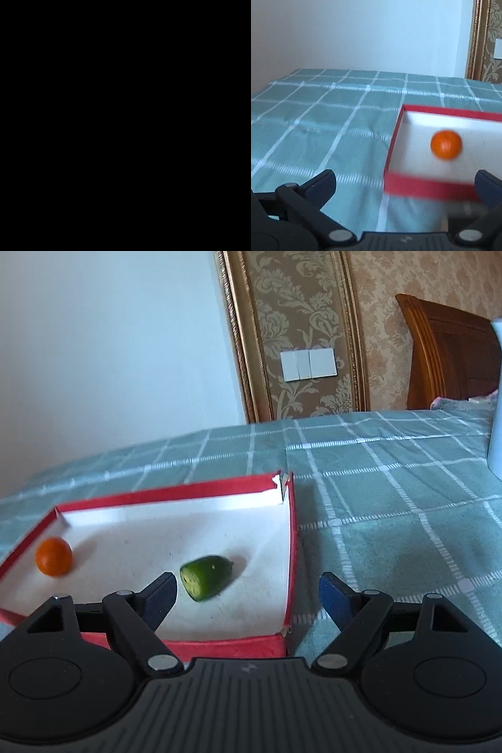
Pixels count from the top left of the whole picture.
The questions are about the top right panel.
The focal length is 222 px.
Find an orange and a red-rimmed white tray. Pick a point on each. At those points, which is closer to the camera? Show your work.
Orange: pixel (446, 144), depth ≈ 28.2 cm
Red-rimmed white tray: pixel (429, 188), depth ≈ 22.1 cm
Compare the depths: 22.1 < 28.2
Closer to the camera: red-rimmed white tray
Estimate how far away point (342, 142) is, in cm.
32.2
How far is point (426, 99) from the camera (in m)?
0.511
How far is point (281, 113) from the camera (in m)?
0.384
